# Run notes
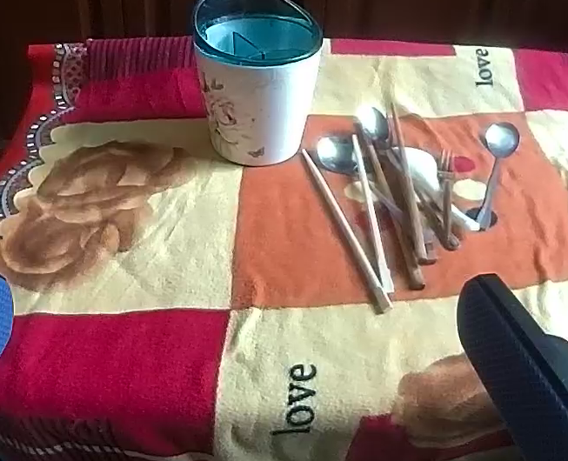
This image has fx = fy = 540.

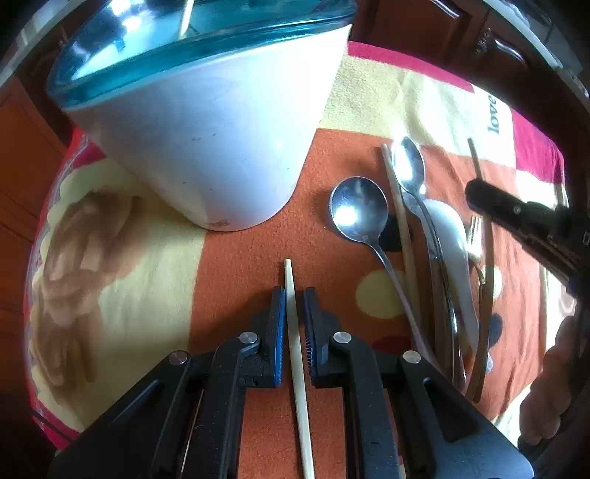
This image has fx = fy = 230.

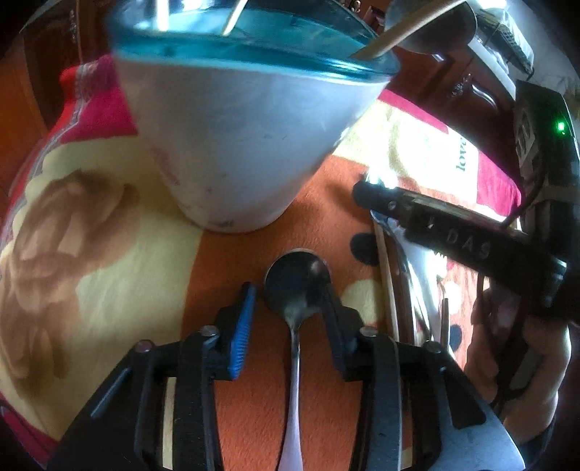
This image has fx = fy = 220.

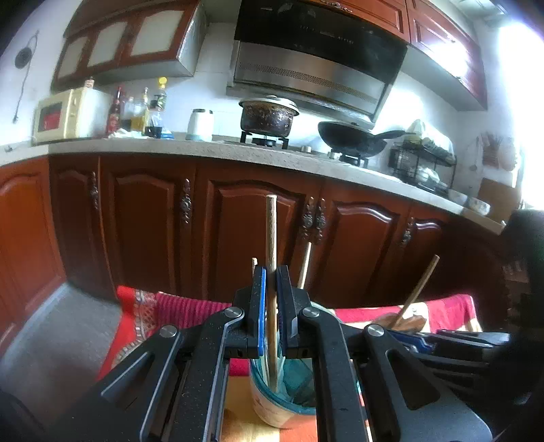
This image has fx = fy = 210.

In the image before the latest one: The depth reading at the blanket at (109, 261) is 10.9 centimeters.
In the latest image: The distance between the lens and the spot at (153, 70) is 79.1 centimeters.
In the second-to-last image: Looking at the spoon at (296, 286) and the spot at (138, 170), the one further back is the spot at (138, 170).
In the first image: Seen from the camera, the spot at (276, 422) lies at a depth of 32.9 centimeters.
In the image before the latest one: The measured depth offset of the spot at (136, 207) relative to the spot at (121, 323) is 3.2 centimeters.
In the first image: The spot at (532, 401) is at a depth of 9.1 centimeters.
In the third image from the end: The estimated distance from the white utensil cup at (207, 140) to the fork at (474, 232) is 20.0 centimeters.
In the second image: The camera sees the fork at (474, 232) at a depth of 14.5 centimeters.
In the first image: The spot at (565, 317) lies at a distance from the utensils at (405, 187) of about 18.8 centimeters.
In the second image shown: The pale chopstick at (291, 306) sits 12.1 centimeters from the camera.
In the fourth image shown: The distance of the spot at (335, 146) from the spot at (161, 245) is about 81.9 centimeters.
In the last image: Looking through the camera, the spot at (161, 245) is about 69.0 centimeters away.
